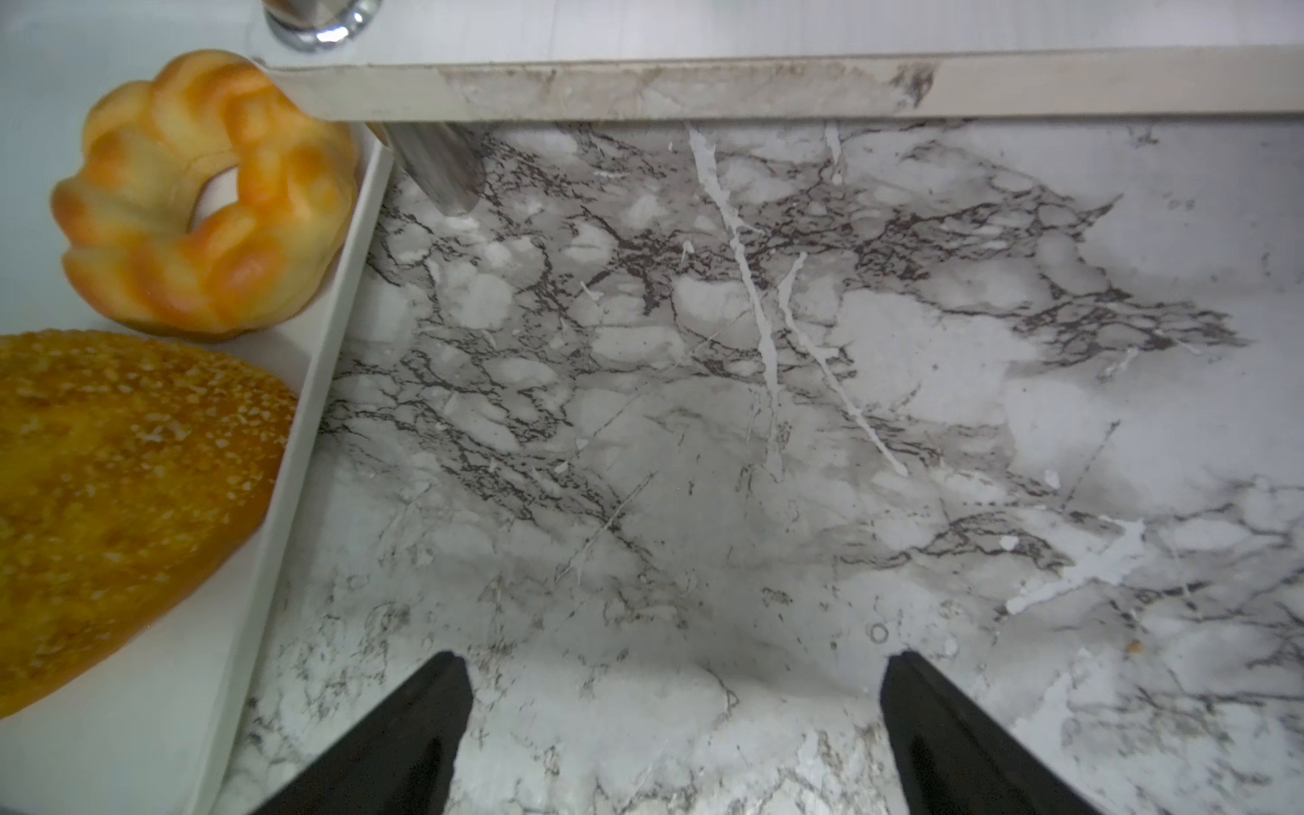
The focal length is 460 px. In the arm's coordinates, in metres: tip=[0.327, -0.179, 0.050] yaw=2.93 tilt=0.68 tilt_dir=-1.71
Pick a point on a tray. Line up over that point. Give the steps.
Tray: at (124, 742)
Where the gripper would land: (672, 623)
Offset right in the image ≈ -0.173 m
Offset up in the image ≈ -0.035 m
Image right, in the arm's axes = (cos(yaw), sin(yaw)) = (cos(2.93), sin(2.93)) = (-0.978, 0.210)
Image up, in the arm's axes = (-sin(yaw), cos(yaw)) = (-0.210, -0.978)
Move = offset right * image right + offset up * image up = -0.173 * (-0.978, 0.210) + (-0.035) * (-0.210, -0.978) = (0.177, -0.002) m
New position = tip + move = (0.327, -0.179) + (0.177, -0.002) = (0.504, -0.181) m
Distance to move = sqrt(0.177^2 + (-0.002)^2) = 0.177 m
Lined up before the move (within 0.02 m)? 0.177 >= 0.02, so no
